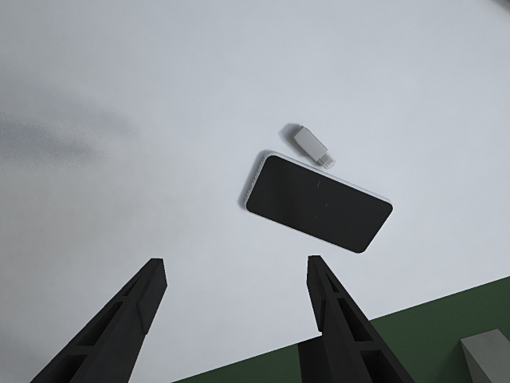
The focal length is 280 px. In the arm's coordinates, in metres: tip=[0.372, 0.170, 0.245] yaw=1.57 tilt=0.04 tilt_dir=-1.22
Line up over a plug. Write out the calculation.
Plug: pixel (313, 148)
Spot straight below the gripper: (250, 167)
Error right in the picture ≈ 0.058 m
Error up in the picture ≈ 0.022 m
Picture right, in the arm's axes = (cos(yaw), sin(yaw)) = (cos(1.57), sin(1.57)) = (0.001, 1.000)
Picture up, in the arm's axes = (-sin(yaw), cos(yaw)) = (-1.000, 0.001)
Move = error right × picture right + error up × picture up = 0.058 × (0.001, 1.000) + 0.022 × (-1.000, 0.001) = (-0.022, 0.058) m
New position = tip + move = (0.372, 0.170) + (-0.022, 0.058) = (0.350, 0.228) m
Distance to move = √((-0.022)² + 0.058²) = 0.062 m
Lined up before the move (within 0.02 m)? 0.062 ≥ 0.02, so no
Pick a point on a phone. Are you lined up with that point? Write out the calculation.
Phone: pixel (316, 203)
Spot straight below the gripper: (250, 167)
Error right in the picture ≈ 0.066 m
Error up in the picture ≈ -0.037 m
Picture right, in the arm's axes = (cos(yaw), sin(yaw)) = (cos(1.57), sin(1.57)) = (0.001, 1.000)
Picture up, in the arm's axes = (-sin(yaw), cos(yaw)) = (-1.000, 0.001)
Move = error right × picture right + error up × picture up = 0.066 × (0.001, 1.000) + (-0.037) × (-1.000, 0.001) = (0.037, 0.066) m
New position = tip + move = (0.372, 0.170) + (0.037, 0.066) = (0.409, 0.236) m
Distance to move = √(0.037² + 0.066²) = 0.076 m
Lined up (within 0.02 m)? 0.076 ≥ 0.02, so no
